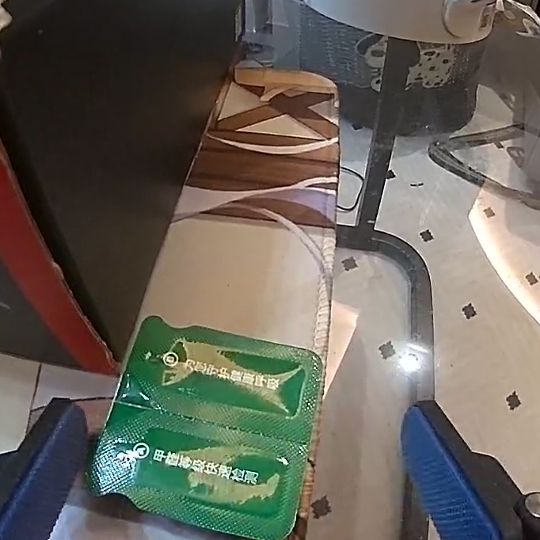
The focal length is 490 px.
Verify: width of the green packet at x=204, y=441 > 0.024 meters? yes
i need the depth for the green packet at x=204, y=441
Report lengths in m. 0.111
